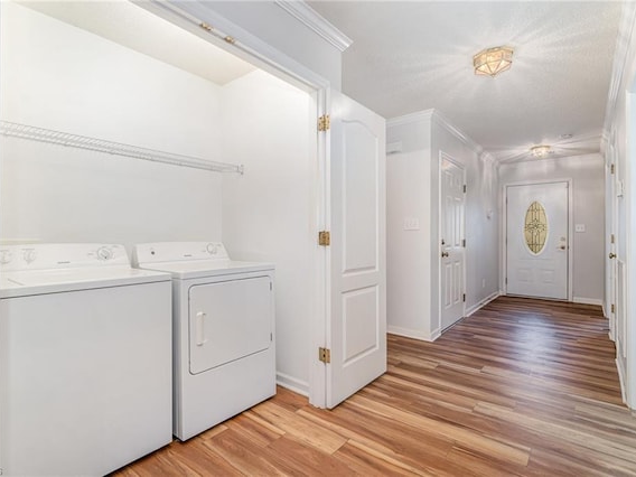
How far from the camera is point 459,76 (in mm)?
2784

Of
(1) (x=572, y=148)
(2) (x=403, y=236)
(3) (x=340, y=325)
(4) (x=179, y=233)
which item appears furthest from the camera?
(1) (x=572, y=148)

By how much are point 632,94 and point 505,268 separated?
4377 millimetres

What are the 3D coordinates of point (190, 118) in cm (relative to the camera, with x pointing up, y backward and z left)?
(97, -270, 103)

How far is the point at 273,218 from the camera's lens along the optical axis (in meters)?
2.51

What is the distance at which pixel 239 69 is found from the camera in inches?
103

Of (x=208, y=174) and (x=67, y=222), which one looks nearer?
(x=67, y=222)

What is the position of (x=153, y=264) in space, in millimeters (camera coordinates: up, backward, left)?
(-171, -2173, 1069)

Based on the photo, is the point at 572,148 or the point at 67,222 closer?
the point at 67,222

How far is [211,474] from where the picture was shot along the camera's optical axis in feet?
5.07

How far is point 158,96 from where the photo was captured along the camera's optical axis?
2.49m

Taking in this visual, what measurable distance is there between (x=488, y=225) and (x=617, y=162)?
107 inches

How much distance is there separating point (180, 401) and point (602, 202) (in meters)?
6.31

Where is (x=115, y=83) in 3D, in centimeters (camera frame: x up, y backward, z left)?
(105, -226, 137)

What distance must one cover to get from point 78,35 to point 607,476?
370cm

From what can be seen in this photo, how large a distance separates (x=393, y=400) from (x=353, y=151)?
5.54 ft

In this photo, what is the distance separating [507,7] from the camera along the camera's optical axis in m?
1.94

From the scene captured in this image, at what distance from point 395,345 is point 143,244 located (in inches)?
97.9

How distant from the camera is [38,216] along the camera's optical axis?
6.25 ft

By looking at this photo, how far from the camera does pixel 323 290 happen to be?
211 cm

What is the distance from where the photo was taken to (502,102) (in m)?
3.31

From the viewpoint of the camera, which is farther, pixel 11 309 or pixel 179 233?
pixel 179 233

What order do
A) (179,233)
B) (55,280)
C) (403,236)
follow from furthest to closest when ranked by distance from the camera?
(403,236)
(179,233)
(55,280)
